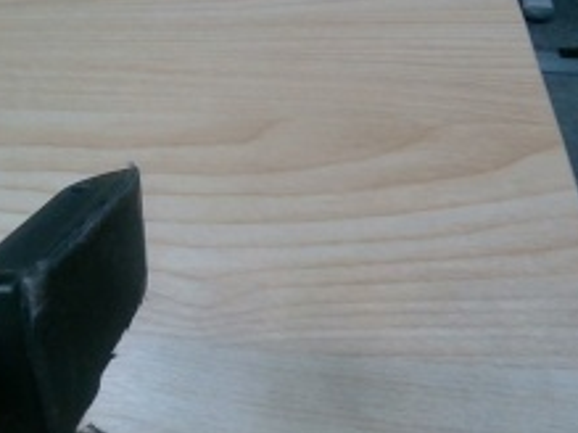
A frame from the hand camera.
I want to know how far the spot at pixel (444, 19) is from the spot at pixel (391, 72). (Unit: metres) 0.044
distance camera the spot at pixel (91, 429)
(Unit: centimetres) 12.9
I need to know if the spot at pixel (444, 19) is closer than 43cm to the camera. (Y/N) Y
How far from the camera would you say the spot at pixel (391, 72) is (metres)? 0.209
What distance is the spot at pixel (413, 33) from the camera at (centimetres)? 22.6
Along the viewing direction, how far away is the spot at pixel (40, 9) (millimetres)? 259
